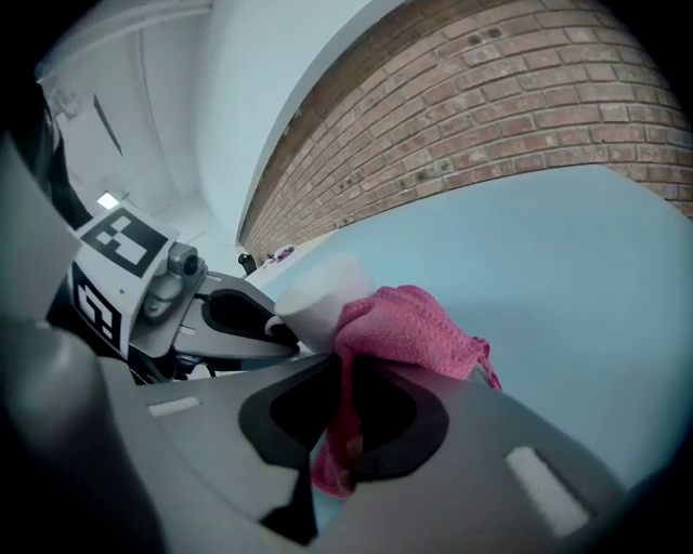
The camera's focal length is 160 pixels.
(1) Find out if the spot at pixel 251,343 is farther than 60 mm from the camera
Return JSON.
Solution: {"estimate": true}
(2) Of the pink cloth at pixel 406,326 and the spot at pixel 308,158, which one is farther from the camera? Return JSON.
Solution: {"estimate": "spot at pixel 308,158"}
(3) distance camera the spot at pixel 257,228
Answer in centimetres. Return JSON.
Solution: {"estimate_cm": 202.5}
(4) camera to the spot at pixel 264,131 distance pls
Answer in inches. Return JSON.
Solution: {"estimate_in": 25.5}
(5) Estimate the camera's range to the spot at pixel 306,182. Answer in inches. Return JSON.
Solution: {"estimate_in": 36.0}
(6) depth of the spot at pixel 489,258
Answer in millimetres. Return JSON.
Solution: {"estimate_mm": 165}
